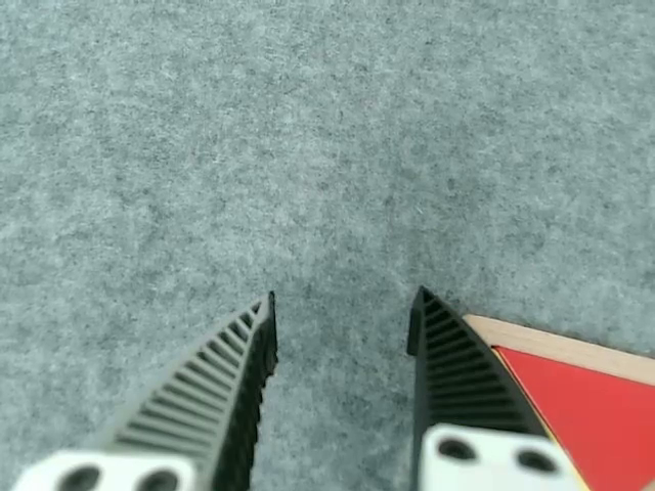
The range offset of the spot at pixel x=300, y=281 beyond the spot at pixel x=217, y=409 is 8 centimetres.
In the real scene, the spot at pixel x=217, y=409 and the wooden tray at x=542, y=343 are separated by 12 centimetres, point to point.
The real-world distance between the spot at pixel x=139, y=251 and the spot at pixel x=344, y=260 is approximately 7 centimetres.
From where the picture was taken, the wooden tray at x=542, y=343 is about 16 centimetres away.
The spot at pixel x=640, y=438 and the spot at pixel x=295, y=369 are 11 centimetres apart.
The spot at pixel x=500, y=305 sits 17 centimetres from the camera.
